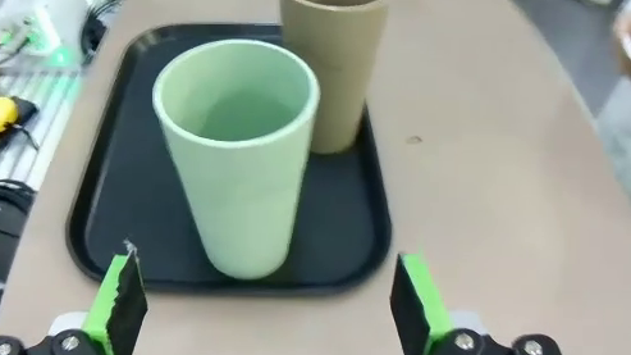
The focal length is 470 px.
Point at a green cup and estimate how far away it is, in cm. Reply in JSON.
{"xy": [233, 153], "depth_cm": 21.8}
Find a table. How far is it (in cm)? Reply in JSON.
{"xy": [485, 158], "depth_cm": 42.0}
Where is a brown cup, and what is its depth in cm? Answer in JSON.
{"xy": [337, 44], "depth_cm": 32.4}
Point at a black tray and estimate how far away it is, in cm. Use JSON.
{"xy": [108, 198], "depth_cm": 39.3}
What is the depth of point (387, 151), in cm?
42.8
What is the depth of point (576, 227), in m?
0.358
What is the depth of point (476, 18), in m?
0.601
